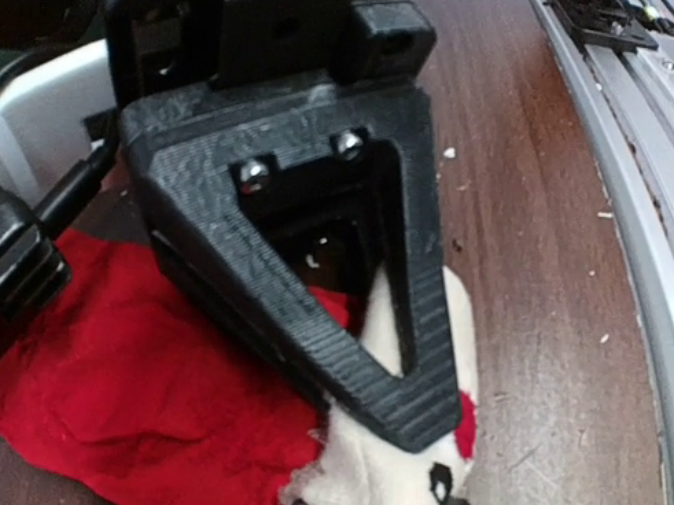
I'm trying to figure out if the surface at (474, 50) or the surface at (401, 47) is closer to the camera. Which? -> Should be the surface at (401, 47).
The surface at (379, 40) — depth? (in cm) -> Its depth is about 8.7 centimetres.
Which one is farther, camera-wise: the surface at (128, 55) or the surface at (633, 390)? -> The surface at (633, 390).
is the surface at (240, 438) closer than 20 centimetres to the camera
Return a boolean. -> true
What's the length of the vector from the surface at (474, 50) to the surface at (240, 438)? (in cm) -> It's about 25.2 centimetres.
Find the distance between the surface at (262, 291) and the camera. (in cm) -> 8.1 centimetres from the camera.
